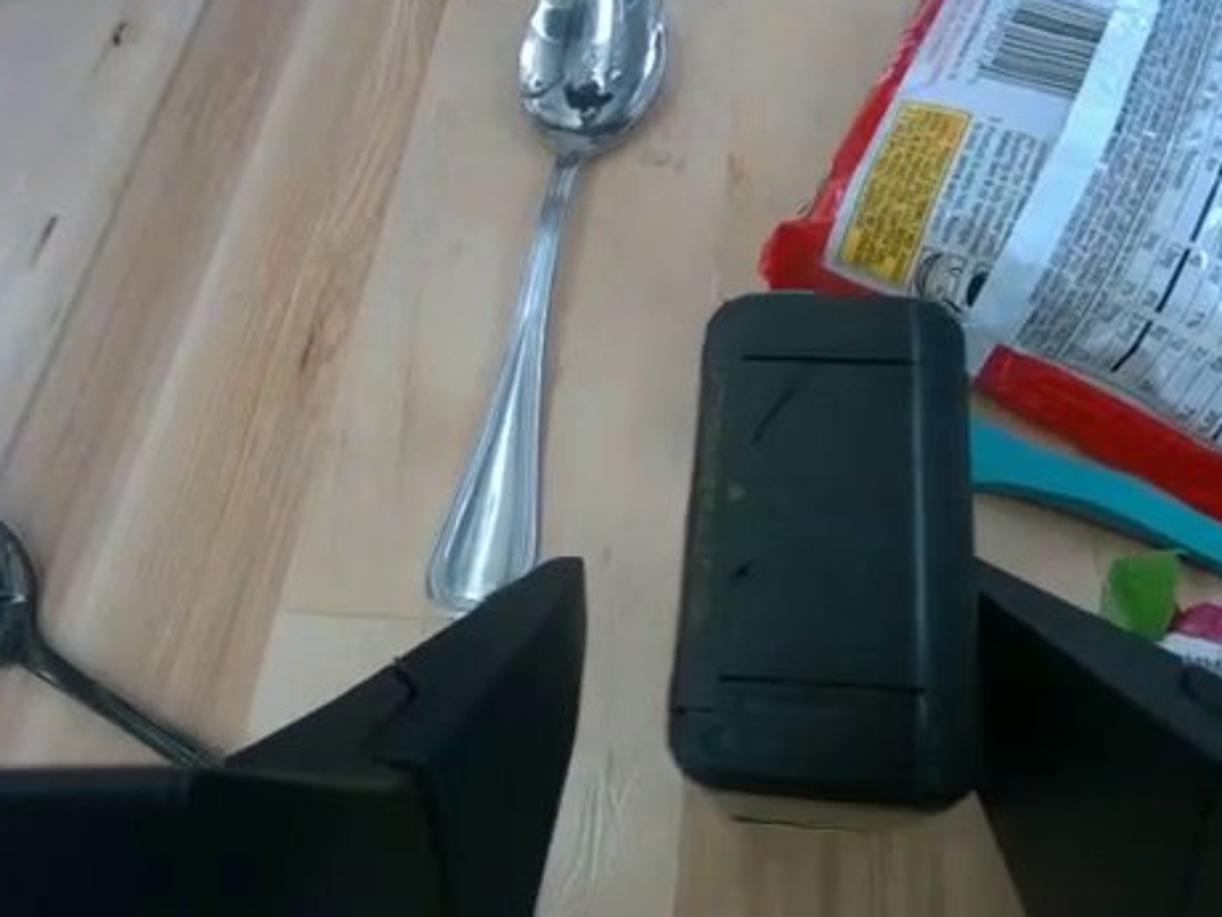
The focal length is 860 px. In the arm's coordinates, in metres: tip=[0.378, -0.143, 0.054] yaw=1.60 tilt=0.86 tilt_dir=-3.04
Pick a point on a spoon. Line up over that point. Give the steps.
Spoon: at (595, 43)
Going straight down, the gripper lands at: (771, 597)
Offset right in the picture ≈ -0.038 m
Offset up in the picture ≈ 0.157 m
Picture right, in the arm's axes = (cos(yaw), sin(yaw)) = (cos(1.60), sin(1.60)) = (-0.029, 1.000)
Picture up, in the arm's axes = (-sin(yaw), cos(yaw)) = (-1.000, -0.029)
Move = offset right × picture right + offset up × picture up = -0.038 × (-0.029, 1.000) + 0.157 × (-1.000, -0.029) = (-0.156, -0.043) m
Goal = tip + move = (0.378, -0.143) + (-0.156, -0.043) = (0.222, -0.186) m
Length of the move = √((-0.156)² + (-0.043)²) = 0.162 m
Lined up before moving (within 0.02 m)? 0.162 ≥ 0.02, so no
